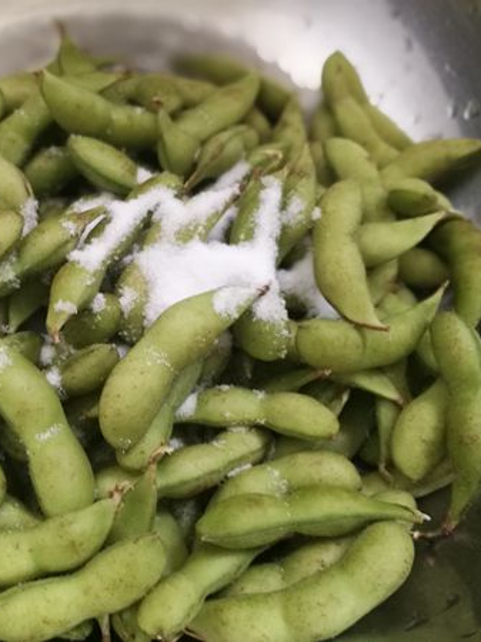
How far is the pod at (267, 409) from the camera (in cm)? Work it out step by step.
Endpoints: (183, 403), (339, 424)
Physical size ~ 4.7 cm
Size in pixels = sqrt((339 - 183)**2 + (424 - 403)**2) = 157 px
Focal length ~ 670 px
Depth = focal length * physical size / size in pixels = 670 * 4.7 / 157 = 20.1 cm
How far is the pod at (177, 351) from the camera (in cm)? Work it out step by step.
Endpoints: (248, 285), (111, 445)
Physical size ~ 5.7 cm
Size in pixels = sqrt((248 - 111)**2 + (445 - 285)**2) = 211 px
Depth = focal length * physical size / size in pixels = 670 * 5.7 / 211 = 18.1 cm
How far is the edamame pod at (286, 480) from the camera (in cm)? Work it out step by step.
Endpoints: (215, 493), (361, 478)
Physical size ~ 3.7 cm
Size in pixels = sqrt((361 - 215)**2 + (493 - 478)**2) = 147 px
Depth = focal length * physical size / size in pixels = 670 * 3.7 / 147 = 16.9 cm
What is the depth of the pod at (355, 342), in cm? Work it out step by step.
Endpoints: (294, 348), (437, 311)
Physical size ~ 4.3 cm
Size in pixels = sqrt((437 - 294)**2 + (348 - 311)**2) = 148 px
Depth = focal length * physical size / size in pixels = 670 * 4.3 / 148 = 19.5 cm
